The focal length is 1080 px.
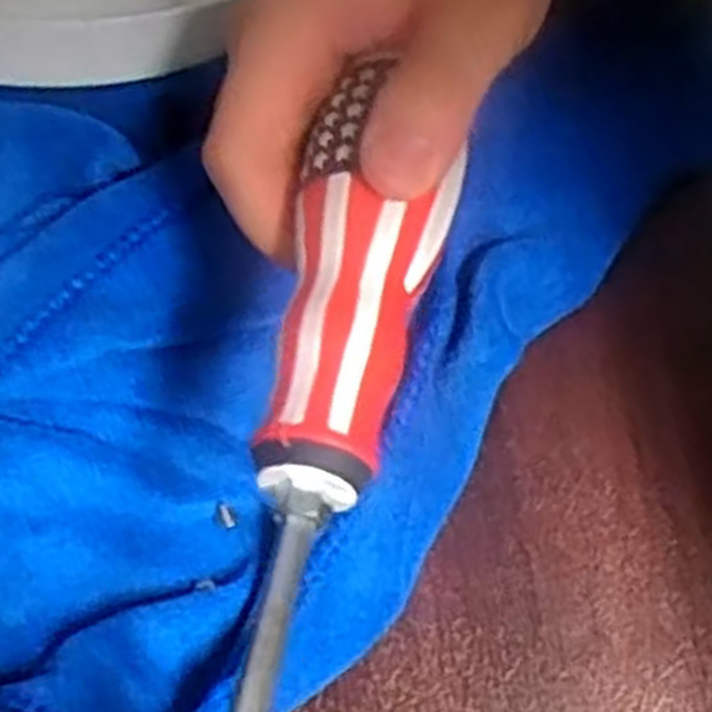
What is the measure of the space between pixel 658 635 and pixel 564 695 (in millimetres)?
32

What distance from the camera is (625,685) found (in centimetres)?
30.5

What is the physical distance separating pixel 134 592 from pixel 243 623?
37 mm

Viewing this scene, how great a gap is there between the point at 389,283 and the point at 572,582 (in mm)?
137

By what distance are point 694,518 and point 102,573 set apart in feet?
0.57

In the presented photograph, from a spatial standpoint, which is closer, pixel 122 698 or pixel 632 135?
pixel 122 698

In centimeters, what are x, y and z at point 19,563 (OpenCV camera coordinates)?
(-9.5, 5.8, 30.6)

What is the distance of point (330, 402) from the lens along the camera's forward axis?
205mm

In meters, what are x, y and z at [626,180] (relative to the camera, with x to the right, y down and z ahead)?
(0.087, -0.057, 0.342)

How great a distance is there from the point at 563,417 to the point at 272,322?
0.10 metres

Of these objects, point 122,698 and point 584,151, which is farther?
point 584,151

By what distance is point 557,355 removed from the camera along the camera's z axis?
339 millimetres

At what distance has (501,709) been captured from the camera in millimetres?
304

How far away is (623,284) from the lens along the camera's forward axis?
34.5 centimetres

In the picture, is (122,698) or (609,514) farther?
(609,514)

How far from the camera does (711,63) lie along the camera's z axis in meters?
0.34

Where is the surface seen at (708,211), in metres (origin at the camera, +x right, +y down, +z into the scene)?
(0.117, -0.048, 0.355)

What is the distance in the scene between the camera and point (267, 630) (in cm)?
19.3

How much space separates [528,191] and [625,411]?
0.244ft

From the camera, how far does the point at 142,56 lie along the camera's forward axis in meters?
0.32

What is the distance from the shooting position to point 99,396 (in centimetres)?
30.9
